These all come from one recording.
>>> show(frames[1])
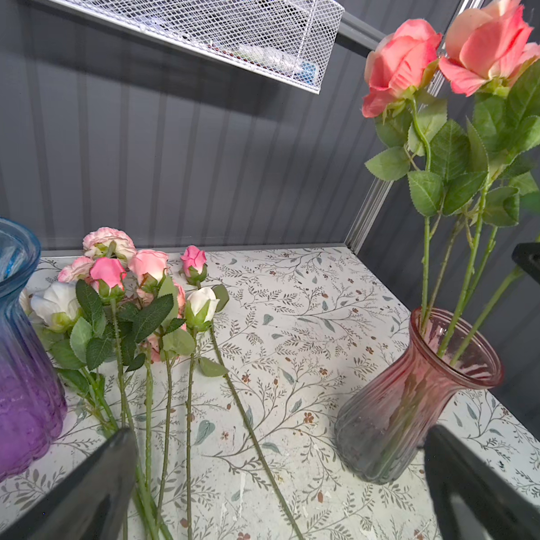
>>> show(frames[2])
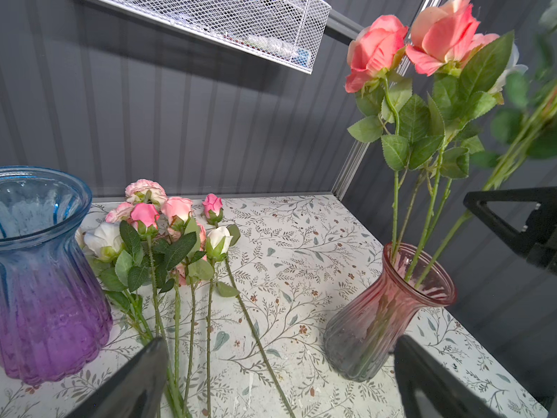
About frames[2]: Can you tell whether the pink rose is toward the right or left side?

right

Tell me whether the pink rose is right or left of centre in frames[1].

right

